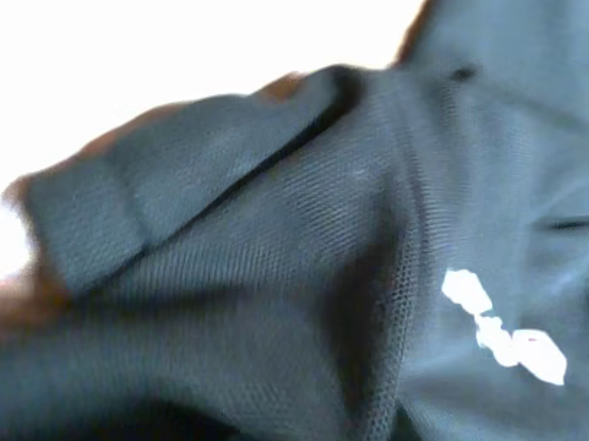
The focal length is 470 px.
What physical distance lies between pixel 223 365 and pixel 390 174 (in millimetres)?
64

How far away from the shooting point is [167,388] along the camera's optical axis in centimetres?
9.8

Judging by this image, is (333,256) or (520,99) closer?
(333,256)

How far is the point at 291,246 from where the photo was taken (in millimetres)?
115

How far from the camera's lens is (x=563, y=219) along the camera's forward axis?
0.585ft

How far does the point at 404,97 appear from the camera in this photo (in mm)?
134

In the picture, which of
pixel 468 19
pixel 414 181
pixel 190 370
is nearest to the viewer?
pixel 190 370

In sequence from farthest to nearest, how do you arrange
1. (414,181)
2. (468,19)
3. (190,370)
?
(468,19)
(414,181)
(190,370)

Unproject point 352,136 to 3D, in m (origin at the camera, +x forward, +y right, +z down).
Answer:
(0.123, 0.015, -0.022)

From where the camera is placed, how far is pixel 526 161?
16.0cm

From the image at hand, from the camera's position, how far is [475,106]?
147 mm

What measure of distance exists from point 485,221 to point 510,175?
1.9cm

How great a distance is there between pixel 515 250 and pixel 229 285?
4.41 inches

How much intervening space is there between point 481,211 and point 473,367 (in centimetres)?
5.6

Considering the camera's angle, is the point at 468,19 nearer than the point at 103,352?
No

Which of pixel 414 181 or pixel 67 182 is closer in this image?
pixel 67 182

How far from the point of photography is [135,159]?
10.9 centimetres

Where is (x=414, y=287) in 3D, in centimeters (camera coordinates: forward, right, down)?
(10.9, 2.9, 1.6)

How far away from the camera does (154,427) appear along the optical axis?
0.328ft

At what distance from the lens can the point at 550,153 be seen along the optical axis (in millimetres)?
170

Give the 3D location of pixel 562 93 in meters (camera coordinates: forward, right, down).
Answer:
(0.179, 0.108, -0.052)

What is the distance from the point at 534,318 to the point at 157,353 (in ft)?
0.477
